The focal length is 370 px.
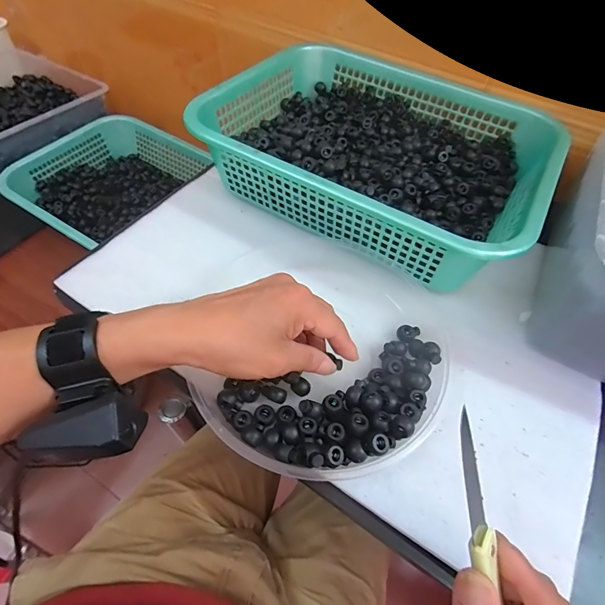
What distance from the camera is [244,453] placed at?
0.281 metres

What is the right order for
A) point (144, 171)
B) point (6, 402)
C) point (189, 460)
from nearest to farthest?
point (6, 402) → point (189, 460) → point (144, 171)

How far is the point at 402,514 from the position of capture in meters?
0.285

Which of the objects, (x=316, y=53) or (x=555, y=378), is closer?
(x=555, y=378)

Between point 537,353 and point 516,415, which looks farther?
point 537,353

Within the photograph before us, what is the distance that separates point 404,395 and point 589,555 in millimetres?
184

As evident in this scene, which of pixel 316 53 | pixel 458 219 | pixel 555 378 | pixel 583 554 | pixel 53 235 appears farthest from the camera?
pixel 53 235

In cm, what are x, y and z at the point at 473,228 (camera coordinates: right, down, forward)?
(19.7, -8.5, 42.8)

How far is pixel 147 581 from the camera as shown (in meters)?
0.360

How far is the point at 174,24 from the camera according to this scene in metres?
1.057

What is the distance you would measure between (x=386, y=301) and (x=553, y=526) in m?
0.227

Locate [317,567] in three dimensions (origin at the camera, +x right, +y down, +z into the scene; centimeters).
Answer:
(1.6, 29.0, 40.5)

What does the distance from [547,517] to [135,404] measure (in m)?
0.979

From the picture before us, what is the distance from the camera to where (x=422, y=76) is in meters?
0.509

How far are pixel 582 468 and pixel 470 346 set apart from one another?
128mm

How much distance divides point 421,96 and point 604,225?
1.100 ft

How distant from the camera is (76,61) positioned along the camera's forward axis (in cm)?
101.7

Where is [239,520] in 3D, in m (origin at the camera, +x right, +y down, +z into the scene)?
(-0.078, 0.268, 0.454)

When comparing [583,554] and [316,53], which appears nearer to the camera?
[583,554]

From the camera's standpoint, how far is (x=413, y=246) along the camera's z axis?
35.9cm

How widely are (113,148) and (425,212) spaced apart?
0.701 meters

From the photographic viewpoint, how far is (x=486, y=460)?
0.310 metres

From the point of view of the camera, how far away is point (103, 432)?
217 mm
